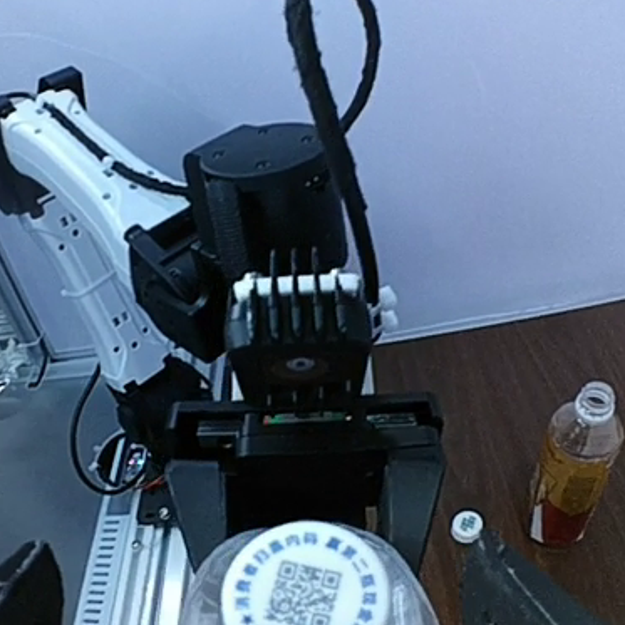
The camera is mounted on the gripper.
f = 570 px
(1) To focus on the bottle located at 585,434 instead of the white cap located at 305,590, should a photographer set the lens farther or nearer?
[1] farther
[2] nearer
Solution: [1] farther
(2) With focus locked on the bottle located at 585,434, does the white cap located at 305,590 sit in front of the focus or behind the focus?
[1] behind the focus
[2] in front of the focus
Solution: [2] in front of the focus
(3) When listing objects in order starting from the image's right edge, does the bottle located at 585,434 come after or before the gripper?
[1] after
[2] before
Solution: [2] before
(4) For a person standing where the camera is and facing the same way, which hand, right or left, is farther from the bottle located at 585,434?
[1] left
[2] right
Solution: [1] left
